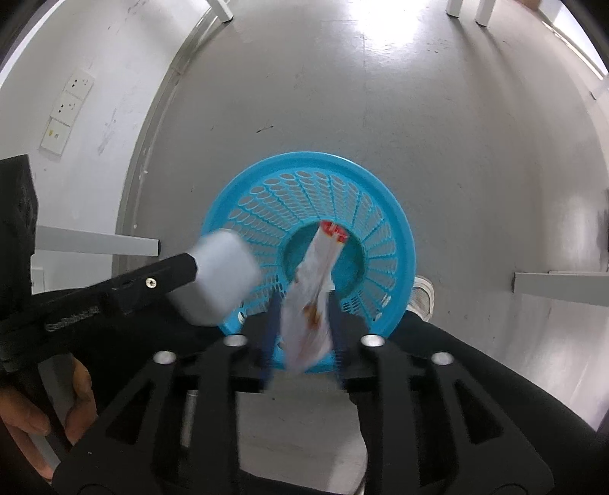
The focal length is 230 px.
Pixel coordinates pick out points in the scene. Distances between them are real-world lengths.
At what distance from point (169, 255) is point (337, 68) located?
0.739m

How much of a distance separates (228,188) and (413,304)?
0.382 meters

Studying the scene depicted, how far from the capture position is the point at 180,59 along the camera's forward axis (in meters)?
0.655

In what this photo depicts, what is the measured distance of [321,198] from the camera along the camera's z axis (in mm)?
388

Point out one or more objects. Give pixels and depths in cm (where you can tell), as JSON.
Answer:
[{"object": "white boxy container", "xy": [220, 281]}, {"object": "round blue perforated basket", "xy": [304, 182], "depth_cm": 33.4}]

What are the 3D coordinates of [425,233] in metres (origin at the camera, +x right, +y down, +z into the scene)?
(0.271, -0.017, 0.466)

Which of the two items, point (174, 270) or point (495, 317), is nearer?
point (174, 270)

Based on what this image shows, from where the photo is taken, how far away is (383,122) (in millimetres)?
508

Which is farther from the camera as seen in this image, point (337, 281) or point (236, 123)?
point (236, 123)

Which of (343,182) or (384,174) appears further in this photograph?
(384,174)

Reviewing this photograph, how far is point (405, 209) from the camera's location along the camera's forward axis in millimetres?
480

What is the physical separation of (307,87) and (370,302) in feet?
1.901

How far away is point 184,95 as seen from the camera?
666 mm

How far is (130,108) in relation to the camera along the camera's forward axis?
53.4cm

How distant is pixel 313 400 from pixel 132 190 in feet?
2.743

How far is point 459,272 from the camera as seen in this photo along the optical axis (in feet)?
1.442

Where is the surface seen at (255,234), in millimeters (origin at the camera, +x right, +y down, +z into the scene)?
(-79, -11, 395)

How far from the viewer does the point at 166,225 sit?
2.018 ft
